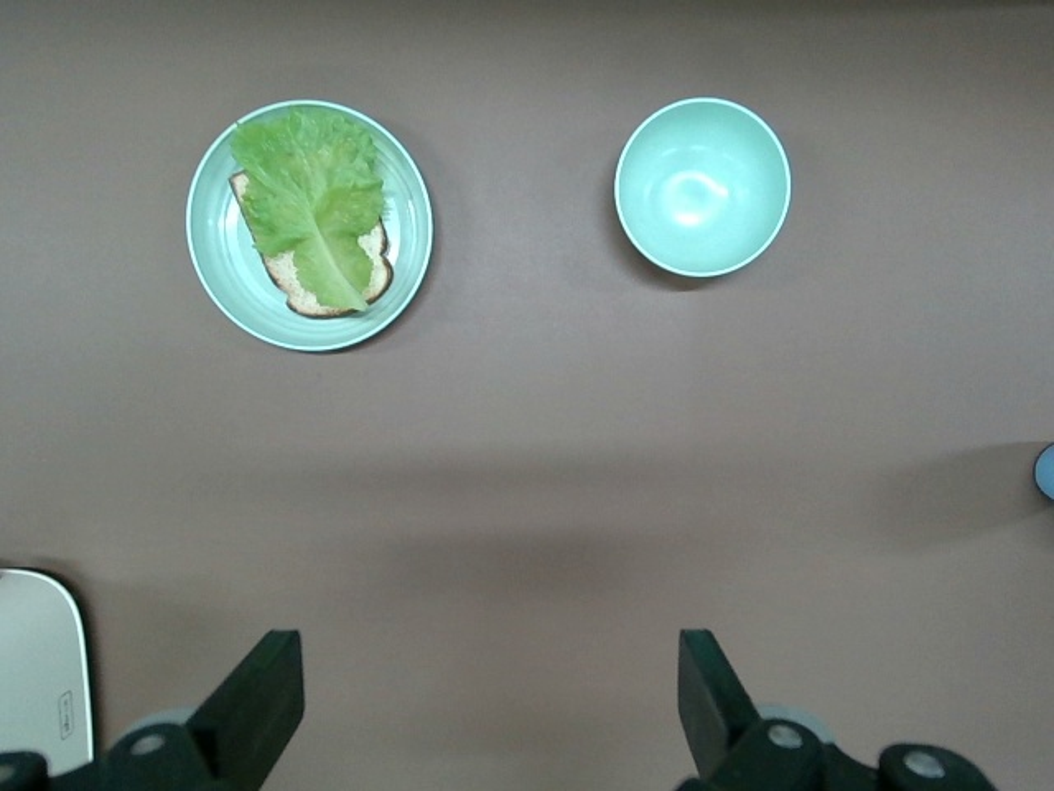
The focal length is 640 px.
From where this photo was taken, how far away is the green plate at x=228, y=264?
approximately 53.0 cm

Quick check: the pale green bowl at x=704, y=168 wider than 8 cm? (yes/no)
yes

